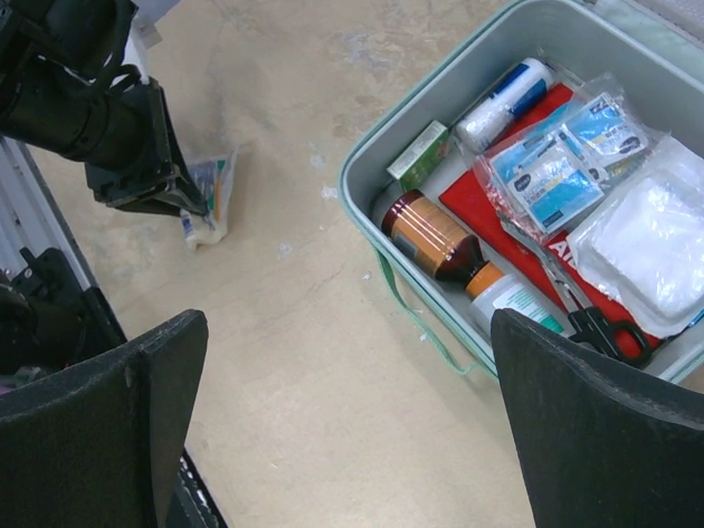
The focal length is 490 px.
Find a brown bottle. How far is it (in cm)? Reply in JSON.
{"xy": [428, 234], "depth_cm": 36.2}
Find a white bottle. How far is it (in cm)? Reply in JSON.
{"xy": [496, 290], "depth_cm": 34.1}
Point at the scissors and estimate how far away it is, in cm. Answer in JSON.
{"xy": [596, 329], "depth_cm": 32.7}
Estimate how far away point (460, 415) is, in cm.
37.8
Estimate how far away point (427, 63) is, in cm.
45.3
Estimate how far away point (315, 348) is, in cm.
42.3
